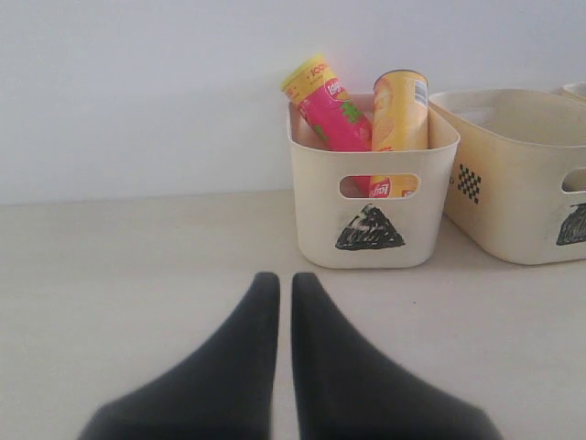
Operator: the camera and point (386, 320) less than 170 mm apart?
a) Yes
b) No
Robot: b
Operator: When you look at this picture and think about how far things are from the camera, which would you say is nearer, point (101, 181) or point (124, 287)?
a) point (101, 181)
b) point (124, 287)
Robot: b
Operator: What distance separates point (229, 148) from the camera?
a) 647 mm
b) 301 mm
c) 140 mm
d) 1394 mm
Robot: a
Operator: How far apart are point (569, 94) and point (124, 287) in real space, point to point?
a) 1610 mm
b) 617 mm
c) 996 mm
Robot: b
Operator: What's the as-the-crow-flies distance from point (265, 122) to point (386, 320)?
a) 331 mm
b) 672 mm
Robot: a
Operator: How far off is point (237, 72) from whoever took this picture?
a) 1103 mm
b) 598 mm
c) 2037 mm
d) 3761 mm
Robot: b
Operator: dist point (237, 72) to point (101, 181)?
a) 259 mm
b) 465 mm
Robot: a
